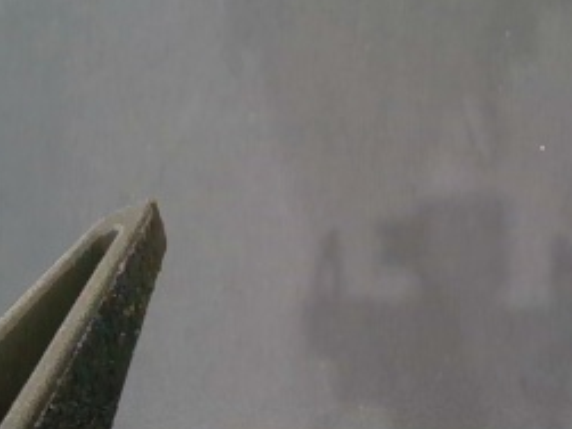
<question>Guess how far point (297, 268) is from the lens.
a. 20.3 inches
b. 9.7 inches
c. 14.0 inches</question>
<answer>c</answer>
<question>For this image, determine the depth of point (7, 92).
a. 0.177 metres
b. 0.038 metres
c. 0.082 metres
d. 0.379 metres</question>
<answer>d</answer>
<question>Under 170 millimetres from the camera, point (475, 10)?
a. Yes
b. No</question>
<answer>b</answer>
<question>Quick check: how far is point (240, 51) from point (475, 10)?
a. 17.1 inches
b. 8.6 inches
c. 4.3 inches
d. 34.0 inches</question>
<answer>c</answer>
